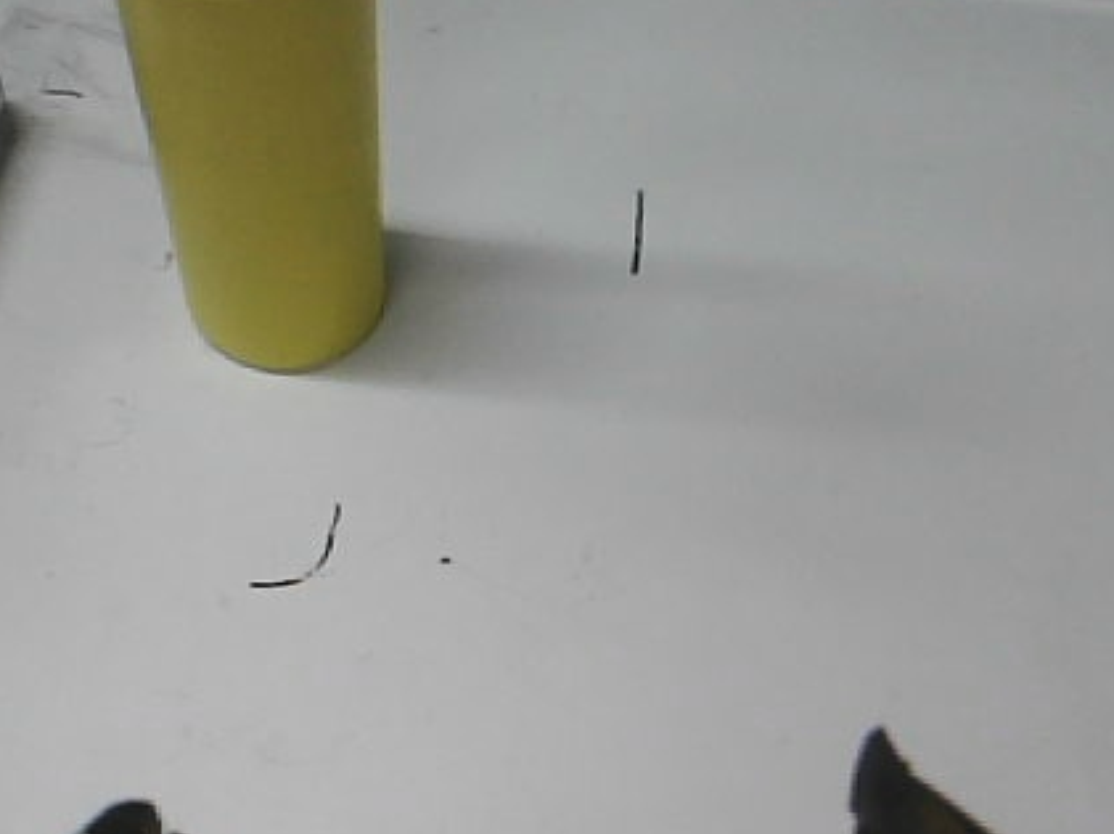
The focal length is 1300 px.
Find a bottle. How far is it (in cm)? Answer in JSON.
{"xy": [265, 146], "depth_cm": 33.2}
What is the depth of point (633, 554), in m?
0.389
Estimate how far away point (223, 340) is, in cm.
40.6
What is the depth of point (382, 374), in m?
0.417
